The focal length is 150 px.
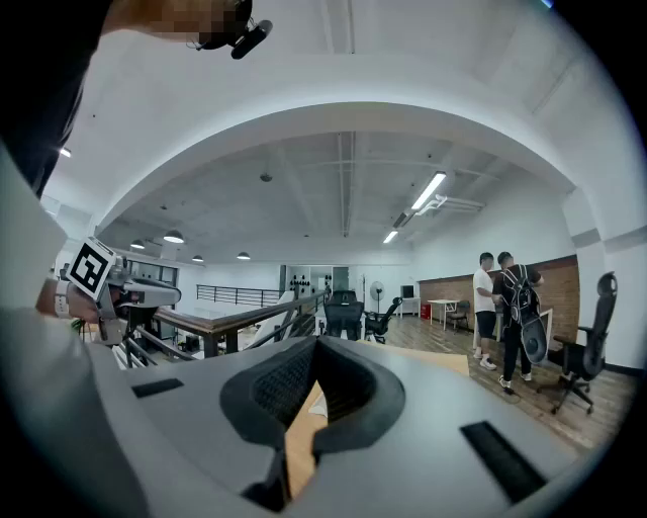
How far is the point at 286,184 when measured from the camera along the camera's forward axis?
126.59 inches

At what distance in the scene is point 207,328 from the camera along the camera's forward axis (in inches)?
21.80

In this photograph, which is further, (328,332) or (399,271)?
(399,271)

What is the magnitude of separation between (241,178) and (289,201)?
1.387m

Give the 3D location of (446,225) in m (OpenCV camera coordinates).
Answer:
(3.629, -1.019, 3.645)

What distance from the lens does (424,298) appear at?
487.4cm

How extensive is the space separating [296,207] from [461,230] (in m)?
4.523

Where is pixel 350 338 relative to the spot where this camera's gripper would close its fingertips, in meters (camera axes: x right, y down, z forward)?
(0.388, 0.967, 1.741)

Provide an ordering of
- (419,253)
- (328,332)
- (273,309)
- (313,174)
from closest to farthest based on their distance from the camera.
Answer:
(273,309)
(328,332)
(313,174)
(419,253)

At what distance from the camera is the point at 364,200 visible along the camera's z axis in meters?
3.774

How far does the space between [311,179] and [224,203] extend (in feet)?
8.872

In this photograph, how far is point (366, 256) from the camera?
5.711 m

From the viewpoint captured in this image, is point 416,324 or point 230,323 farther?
point 416,324

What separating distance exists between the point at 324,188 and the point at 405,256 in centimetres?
406.7

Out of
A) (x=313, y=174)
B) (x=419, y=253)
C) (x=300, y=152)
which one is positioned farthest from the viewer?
(x=419, y=253)

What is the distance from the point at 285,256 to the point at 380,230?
384.5cm

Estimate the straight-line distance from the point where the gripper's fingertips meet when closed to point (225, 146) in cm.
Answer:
134.6

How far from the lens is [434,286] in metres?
4.347

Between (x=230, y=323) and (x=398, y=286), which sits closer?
(x=230, y=323)

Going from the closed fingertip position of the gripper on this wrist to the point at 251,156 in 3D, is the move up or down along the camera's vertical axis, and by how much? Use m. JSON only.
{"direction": "up", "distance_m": 1.956}

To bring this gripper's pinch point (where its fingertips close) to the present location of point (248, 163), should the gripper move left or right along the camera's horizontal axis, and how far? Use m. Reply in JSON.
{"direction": "left", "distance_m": 1.407}

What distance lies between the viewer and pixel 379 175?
2770mm

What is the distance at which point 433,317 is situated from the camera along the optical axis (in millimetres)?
4141

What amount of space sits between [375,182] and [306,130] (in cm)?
270.6

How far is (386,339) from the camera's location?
119.52 inches

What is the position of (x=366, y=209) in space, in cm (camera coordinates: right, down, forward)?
(131.9, -146.3, 422.3)

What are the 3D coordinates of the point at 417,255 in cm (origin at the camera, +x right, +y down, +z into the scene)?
(372.1, -18.5, 535.9)
